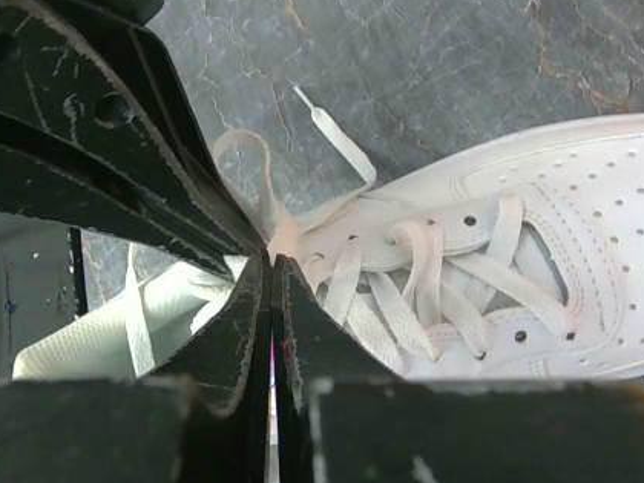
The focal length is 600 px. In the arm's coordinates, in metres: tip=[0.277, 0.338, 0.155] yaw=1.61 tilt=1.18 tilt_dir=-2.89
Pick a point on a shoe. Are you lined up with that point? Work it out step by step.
Shoe: at (586, 249)
Spot straight below the gripper: (343, 289)
Offset right in the image ≈ 0.069 m
Offset up in the image ≈ 0.010 m
Image right, in the arm's axes = (cos(yaw), sin(yaw)) = (cos(1.61), sin(1.61)) = (-0.039, 0.999)
Image up, in the arm's axes = (-sin(yaw), cos(yaw)) = (-0.999, -0.039)
Move = offset right * image right + offset up * image up = 0.069 * (-0.039, 0.999) + 0.010 * (-0.999, -0.039) = (-0.013, 0.069) m
New position = tip + move = (0.277, 0.338) + (-0.013, 0.069) = (0.264, 0.407) m
Distance to move = sqrt((-0.013)^2 + 0.069^2) = 0.070 m
Lined up (within 0.02 m)? 0.070 >= 0.02, so no
